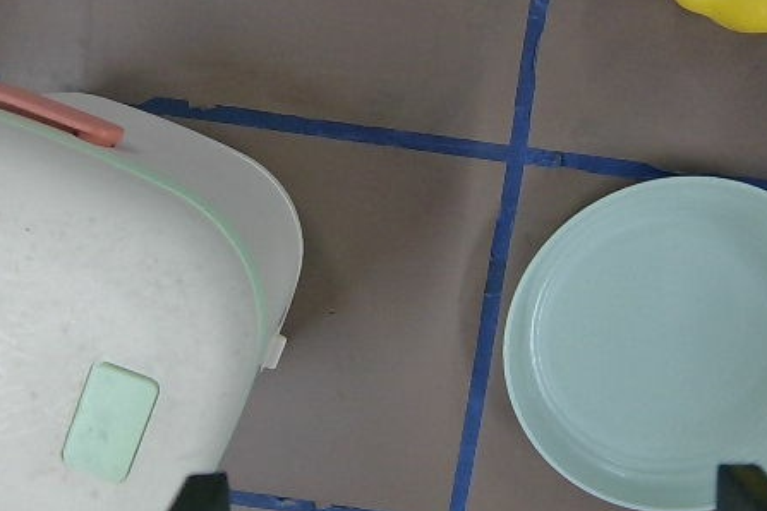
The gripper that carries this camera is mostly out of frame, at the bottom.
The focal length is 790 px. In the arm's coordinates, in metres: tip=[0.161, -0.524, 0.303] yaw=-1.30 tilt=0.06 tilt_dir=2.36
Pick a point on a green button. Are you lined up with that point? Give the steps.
Green button: pixel (108, 419)
Going straight down, the gripper lands at: (457, 233)
Error right in the picture ≈ -0.130 m
Error up in the picture ≈ -0.038 m
Picture right, in the arm's axes = (cos(yaw), sin(yaw)) = (cos(-1.30), sin(-1.30)) = (0.267, -0.964)
Picture up, in the arm's axes = (-sin(yaw), cos(yaw)) = (0.964, 0.267)
Move = error right * picture right + error up * picture up = -0.130 * (0.267, -0.964) + (-0.038) * (0.964, 0.267) = (-0.071, 0.115) m
Goal = tip + move = (0.161, -0.524) + (-0.071, 0.115) = (0.090, -0.409) m
Length of the move = sqrt((-0.071)^2 + 0.115^2) = 0.135 m
Lined up (within 0.02 m)? 0.135 >= 0.02, so no
